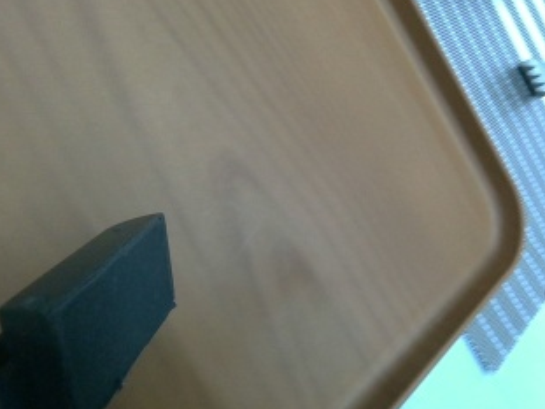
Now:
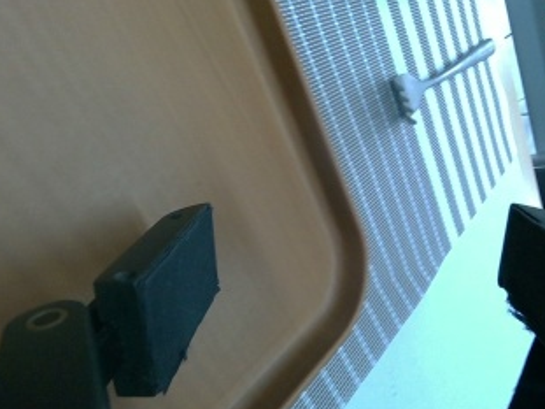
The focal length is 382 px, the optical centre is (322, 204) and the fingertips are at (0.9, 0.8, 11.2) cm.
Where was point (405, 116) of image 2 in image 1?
[536, 93]
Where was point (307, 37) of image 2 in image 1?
[444, 41]
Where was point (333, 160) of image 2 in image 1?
[483, 131]
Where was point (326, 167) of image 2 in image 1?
[478, 138]
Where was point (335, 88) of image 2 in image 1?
[472, 79]
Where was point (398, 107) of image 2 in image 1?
[528, 87]
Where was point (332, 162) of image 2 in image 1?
[484, 136]
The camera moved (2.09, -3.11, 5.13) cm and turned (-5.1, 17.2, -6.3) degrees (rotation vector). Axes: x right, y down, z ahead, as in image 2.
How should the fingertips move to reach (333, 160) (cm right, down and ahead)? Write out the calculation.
Match in image 1: (483, 131)
Lens distortion: small
Corrected for the turn = (483, 131) rotated by (5.1, -17.2, 6.3) degrees = (370, 113)
Shift in y = 113 - 160 = -47 px
Pixels from centre = 113 - 204 = -91 px
Depth = (focal length * move down - pixels from centre * move ahead) / shift = (382 * (-3.11) - (-91) * 5.13) / (-47) = (-1188.02 - (-466.83)) / (-47) = -721.19 / (-47) = 15.3 cm
Right of the camera = (x - centre x) * depth / focal length = (333 - 322) * 15.3 / 382 = 0.4 cm
Down from the camera = (y - centre y) * depth / focal length = (160 - 204) * 15.3 / 382 = -1.8 cm
From the fingertips = (right, down, depth) - fingertips = (0.4, -1.8, 15.3) - (0.9, 0.8, 11.2) = (-0.5, -2.6, 4.1) cm
Between the fingers? no
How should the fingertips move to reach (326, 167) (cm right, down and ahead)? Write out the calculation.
Match in image 1: (478, 138)
Lens distortion: small
Corrected for the turn = (478, 138) rotated by (5.1, -17.2, 6.3) degrees = (365, 119)
Shift in y = 119 - 167 = -48 px
Pixels from centre = 119 - 204 = -85 px
Depth = (focal length * move down - pixels from centre * move ahead) / shift = (382 * (-3.11) - (-85) * 5.13) / (-48) = (-1188.02 - (-436.05)) / (-48) = -751.97 / (-48) = 15.7 cm
Right of the camera = (x - centre x) * depth / focal length = (326 - 322) * 15.7 / 382 = 0.2 cm
Down from the camera = (y - centre y) * depth / focal length = (167 - 204) * 15.7 / 382 = -1.5 cm
From the fingertips = (right, down, depth) - fingertips = (0.2, -1.5, 15.7) - (0.9, 0.8, 11.2) = (-0.7, -2.3, 4.5) cm
Between the fingers? no
